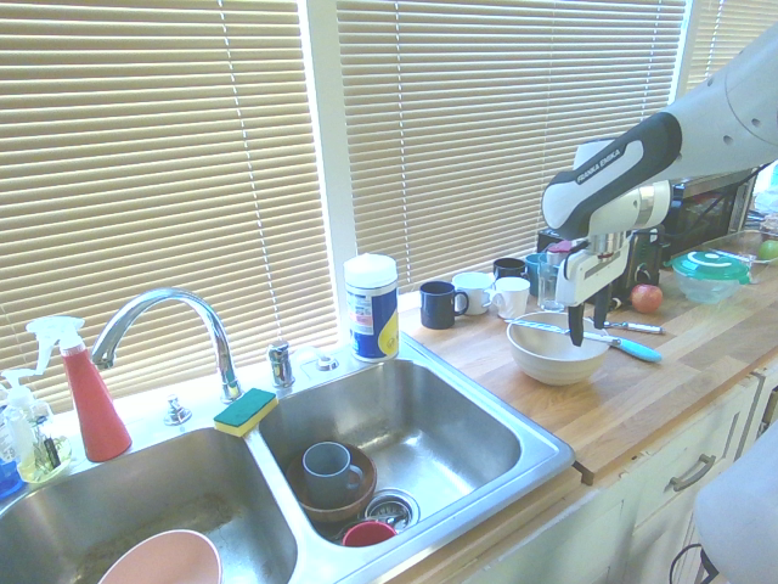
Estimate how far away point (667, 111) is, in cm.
50.9
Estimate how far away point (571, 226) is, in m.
0.67
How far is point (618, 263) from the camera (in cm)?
86.9
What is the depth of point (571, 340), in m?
0.86
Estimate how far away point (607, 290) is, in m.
0.88
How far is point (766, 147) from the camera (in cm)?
45.2
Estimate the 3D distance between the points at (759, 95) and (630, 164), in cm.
13.7
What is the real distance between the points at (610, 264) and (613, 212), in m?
0.21
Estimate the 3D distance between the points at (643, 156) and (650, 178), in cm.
3.0
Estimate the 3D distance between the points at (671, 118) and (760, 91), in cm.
8.8
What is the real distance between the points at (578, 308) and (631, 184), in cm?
30.6
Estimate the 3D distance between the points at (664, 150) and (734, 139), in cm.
6.1
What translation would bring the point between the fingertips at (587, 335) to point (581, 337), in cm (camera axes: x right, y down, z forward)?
-2.8, 0.0, -4.3
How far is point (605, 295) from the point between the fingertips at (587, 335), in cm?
8.0
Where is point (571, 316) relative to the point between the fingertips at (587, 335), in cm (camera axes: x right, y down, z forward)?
-5.0, -3.6, -5.4
